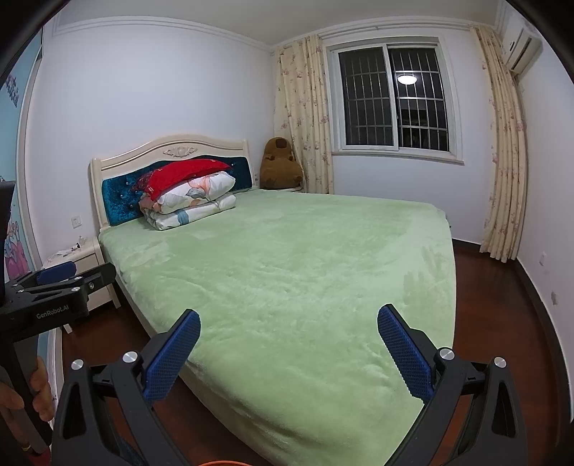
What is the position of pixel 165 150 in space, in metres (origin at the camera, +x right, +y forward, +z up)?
(-1.117, 1.619, 0.897)

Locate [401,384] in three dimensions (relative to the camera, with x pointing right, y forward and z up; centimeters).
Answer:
(16.9, 25.5, -20.3)

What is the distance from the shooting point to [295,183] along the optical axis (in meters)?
2.60

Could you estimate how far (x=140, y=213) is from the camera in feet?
4.84

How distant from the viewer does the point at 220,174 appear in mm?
1523

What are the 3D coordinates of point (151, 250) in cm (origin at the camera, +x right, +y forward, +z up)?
(-63.7, 88.3, -0.2)

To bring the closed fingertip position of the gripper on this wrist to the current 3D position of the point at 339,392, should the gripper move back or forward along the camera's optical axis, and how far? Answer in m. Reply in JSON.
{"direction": "forward", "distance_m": 0.129}

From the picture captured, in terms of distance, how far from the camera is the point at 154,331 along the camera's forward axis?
1.597 feet

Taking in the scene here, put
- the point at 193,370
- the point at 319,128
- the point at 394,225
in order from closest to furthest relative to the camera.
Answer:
the point at 193,370, the point at 394,225, the point at 319,128

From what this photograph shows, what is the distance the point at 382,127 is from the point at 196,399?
2.93 m

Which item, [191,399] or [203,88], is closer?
[191,399]

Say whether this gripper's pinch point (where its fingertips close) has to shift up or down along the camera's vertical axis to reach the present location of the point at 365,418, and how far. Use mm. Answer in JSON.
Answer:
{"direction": "down", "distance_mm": 186}

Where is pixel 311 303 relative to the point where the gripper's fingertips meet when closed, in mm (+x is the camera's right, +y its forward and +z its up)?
(49, 341, -80)

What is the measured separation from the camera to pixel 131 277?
64.5cm

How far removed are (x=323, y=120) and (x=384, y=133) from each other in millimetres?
741

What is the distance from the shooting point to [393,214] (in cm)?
115.9

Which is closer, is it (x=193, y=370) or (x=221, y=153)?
(x=193, y=370)

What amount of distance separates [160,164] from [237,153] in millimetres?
931

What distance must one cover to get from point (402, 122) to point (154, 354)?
2.81 metres

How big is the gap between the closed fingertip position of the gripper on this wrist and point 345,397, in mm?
221

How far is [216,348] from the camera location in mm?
355

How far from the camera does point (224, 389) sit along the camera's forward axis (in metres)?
0.29

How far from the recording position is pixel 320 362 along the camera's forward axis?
313 mm

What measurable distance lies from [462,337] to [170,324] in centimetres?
129.6

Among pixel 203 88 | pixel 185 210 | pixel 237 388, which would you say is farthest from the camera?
pixel 203 88

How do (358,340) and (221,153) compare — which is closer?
(358,340)

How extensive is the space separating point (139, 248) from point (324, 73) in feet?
8.68
